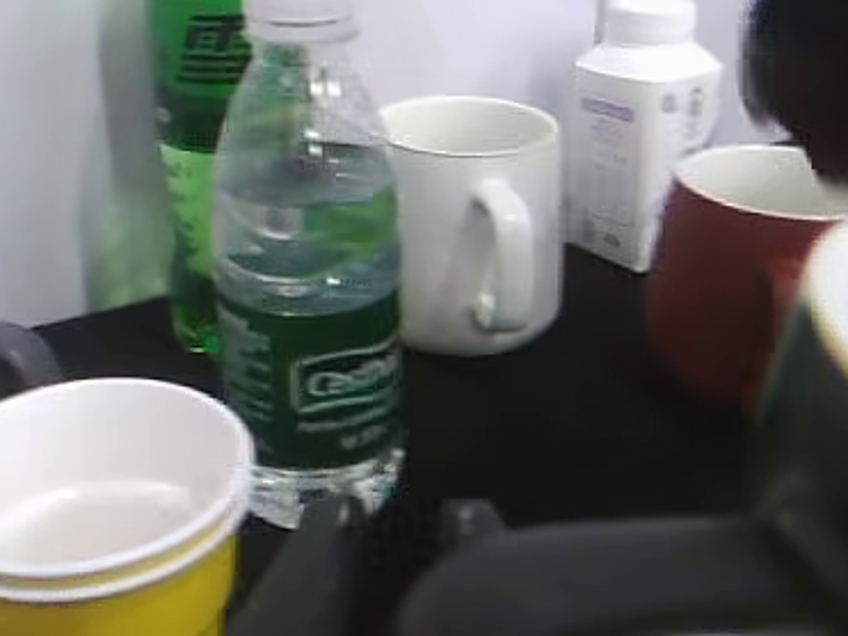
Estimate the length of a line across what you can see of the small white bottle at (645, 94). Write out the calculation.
True size ≈ 13.0 cm
Edges: (575, 244), (690, 2)
Size in pixels = sqrt((690 - 575)^2 + (244 - 2)^2) = 268 px
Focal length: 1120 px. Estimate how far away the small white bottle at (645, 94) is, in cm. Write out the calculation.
Distance = focal length * true size / size in pixels = 1120 * 13.0 / 268 = 54.3 cm
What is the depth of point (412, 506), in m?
0.368
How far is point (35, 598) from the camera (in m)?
0.221
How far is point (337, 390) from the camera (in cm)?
34.1
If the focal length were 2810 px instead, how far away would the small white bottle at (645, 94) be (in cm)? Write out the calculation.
Distance = focal length * true size / size in pixels = 2810 * 13.0 / 268 = 136.3 cm
